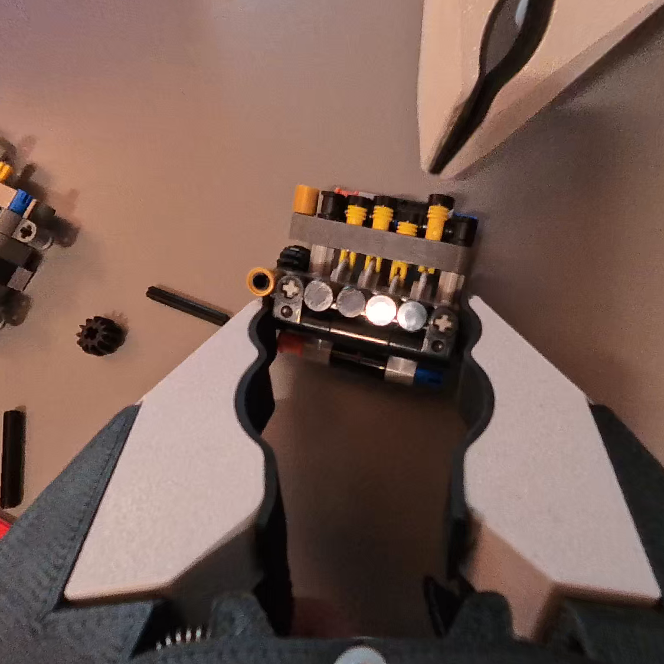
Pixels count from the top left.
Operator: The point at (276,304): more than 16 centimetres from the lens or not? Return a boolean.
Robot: false
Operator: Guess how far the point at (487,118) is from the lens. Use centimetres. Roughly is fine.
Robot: 12 centimetres
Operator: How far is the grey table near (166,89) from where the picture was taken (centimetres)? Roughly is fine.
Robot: 20 centimetres
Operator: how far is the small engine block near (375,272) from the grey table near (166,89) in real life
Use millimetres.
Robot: 124 millimetres
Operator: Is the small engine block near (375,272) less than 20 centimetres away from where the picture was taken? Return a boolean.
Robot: true
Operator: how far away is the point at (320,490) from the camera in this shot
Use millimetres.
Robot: 144 millimetres
